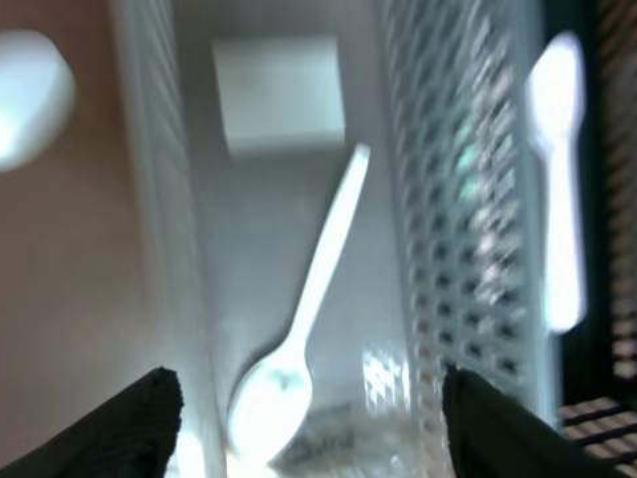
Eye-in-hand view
Between the spot at pixel (356, 364) and the spot at pixel (86, 57), the nearer to the camera turns out to be the spot at pixel (86, 57).
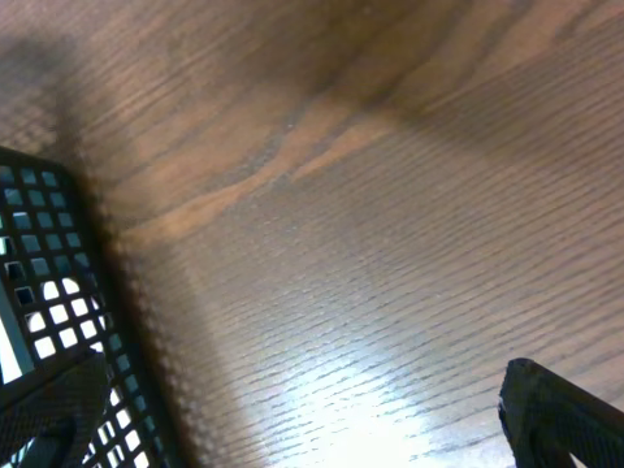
Between the spot at pixel (622, 189) and the spot at pixel (40, 68), the nearer to the camera turns out to be the spot at pixel (622, 189).
